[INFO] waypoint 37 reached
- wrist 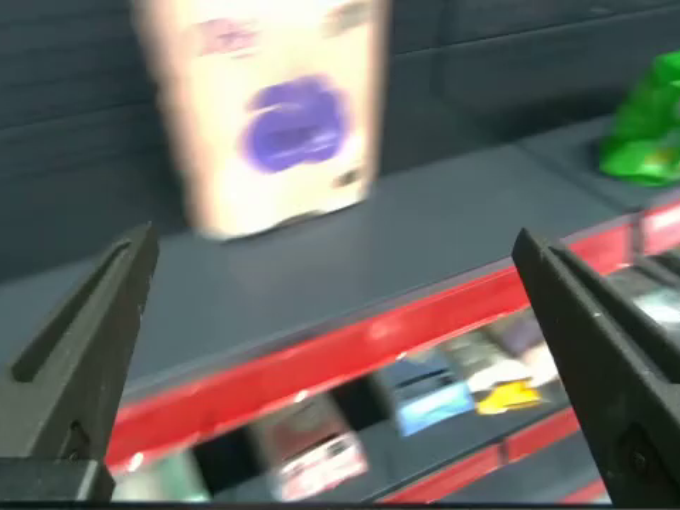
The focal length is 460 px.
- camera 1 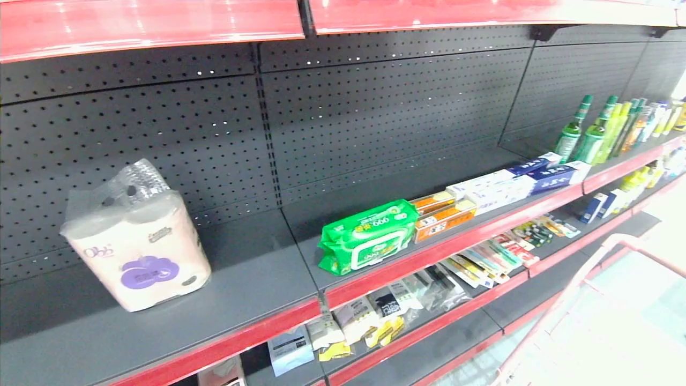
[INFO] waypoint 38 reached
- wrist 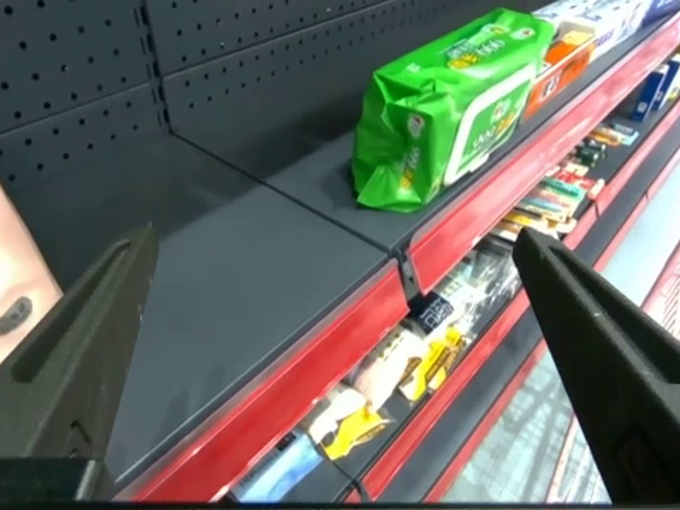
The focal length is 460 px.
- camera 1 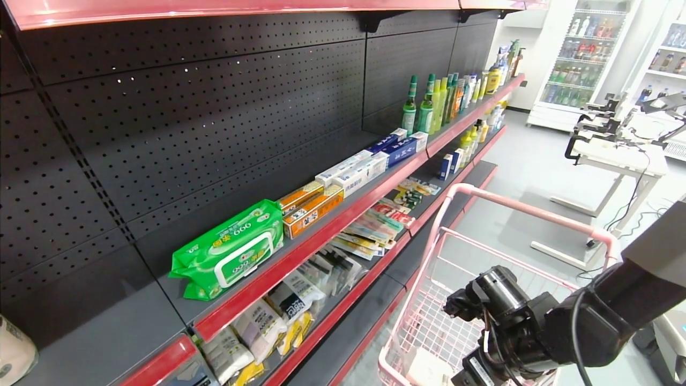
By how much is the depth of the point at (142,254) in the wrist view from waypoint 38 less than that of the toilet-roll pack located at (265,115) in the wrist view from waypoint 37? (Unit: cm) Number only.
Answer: 21.7
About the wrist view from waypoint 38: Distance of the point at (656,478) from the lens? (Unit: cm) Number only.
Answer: 7.9
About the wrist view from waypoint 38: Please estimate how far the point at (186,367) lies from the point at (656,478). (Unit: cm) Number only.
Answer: 24.5
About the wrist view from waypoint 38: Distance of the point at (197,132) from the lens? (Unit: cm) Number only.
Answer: 49.3
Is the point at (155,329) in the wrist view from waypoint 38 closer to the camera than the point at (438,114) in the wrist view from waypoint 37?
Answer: yes
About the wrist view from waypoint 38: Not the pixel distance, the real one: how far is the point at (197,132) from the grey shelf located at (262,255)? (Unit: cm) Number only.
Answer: 21.9
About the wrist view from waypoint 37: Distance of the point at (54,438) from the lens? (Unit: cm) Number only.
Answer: 6.9
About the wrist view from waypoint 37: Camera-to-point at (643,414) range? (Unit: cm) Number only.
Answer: 8.2
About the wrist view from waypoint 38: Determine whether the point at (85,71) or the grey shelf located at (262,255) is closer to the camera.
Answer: grey shelf located at (262,255)
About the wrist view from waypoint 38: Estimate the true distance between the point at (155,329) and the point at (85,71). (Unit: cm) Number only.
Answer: 27.3
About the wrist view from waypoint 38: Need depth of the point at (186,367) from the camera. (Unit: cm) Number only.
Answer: 27.4
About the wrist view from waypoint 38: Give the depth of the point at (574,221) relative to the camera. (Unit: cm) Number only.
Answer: 105.3
